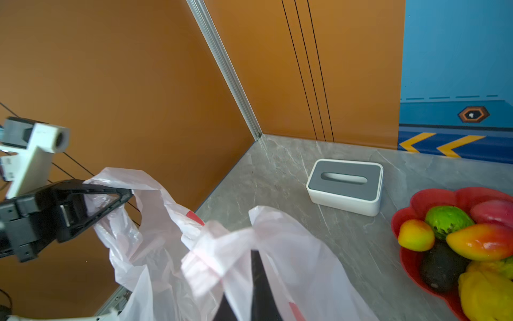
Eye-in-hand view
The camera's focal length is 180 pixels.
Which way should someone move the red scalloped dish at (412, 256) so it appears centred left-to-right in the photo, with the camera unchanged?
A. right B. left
B. left
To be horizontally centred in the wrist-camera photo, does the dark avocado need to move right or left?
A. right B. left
B. left
